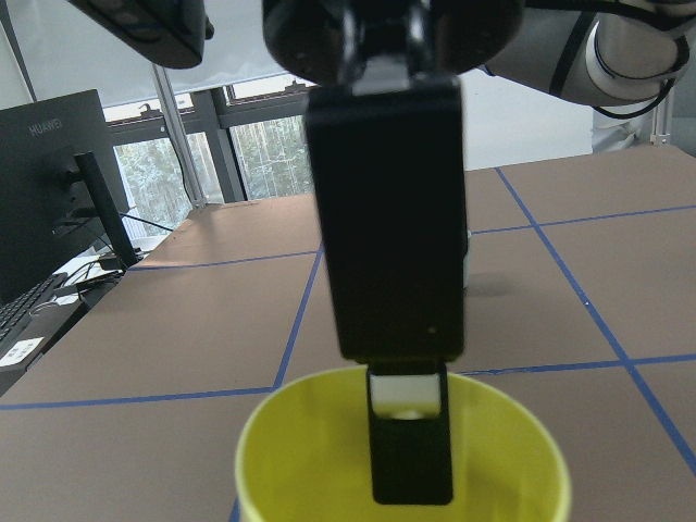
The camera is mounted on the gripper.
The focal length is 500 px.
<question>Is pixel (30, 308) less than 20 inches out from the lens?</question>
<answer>nope</answer>
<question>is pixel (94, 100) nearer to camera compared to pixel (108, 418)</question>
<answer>nope</answer>
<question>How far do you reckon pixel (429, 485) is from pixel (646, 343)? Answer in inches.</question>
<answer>21.4 inches</answer>
